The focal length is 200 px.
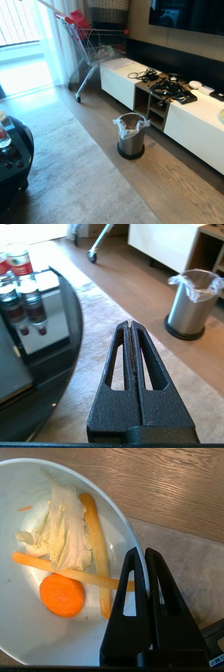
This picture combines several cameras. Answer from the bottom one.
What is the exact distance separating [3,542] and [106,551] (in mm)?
74

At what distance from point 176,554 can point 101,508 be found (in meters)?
0.64

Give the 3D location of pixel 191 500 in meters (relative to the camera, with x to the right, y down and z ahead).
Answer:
(0.276, -0.208, 0.675)

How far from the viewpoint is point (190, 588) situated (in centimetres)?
73.4

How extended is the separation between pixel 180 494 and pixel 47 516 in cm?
63.8

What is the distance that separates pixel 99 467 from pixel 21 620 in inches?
26.49

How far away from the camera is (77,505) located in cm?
12.9

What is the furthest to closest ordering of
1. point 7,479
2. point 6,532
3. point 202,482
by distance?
point 202,482
point 6,532
point 7,479

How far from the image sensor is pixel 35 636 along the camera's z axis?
0.474 ft

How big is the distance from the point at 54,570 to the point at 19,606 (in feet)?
0.13

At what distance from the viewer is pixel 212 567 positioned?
0.71 m

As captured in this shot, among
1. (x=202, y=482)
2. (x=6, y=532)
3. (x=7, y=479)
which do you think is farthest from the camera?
(x=202, y=482)

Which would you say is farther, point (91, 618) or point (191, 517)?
point (191, 517)

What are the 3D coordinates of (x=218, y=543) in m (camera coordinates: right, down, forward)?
(0.380, -0.060, 0.686)

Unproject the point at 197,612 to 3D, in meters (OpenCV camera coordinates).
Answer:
(0.332, 0.203, 0.752)

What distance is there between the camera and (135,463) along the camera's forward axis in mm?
684

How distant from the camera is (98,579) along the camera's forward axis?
13.7 cm

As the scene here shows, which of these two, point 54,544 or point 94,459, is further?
point 94,459

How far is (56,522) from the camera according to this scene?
131 mm

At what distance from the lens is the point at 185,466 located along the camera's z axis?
656 mm

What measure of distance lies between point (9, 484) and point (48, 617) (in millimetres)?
94

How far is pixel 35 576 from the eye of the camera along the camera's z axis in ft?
0.53

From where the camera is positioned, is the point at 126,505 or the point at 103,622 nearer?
the point at 103,622
